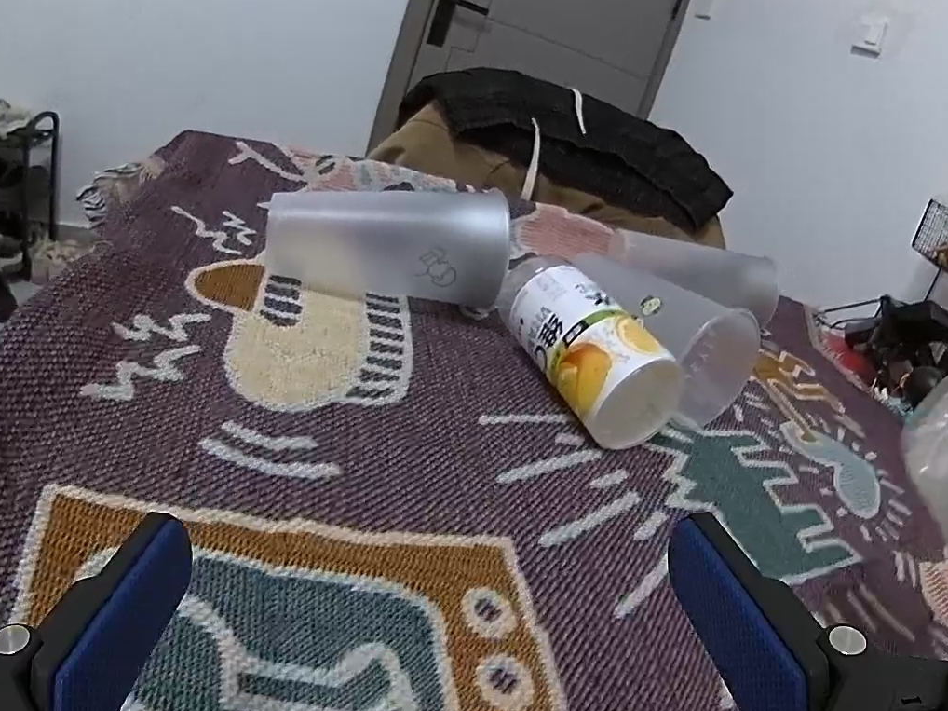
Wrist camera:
Suppose the image is mirrored so that its top and bottom trade places. Is the cup then on the left or right side? Answer: Right.
Would a robot that believes the frosted tumbler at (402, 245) is further left than the cup in this view be mistaken? Answer: No.
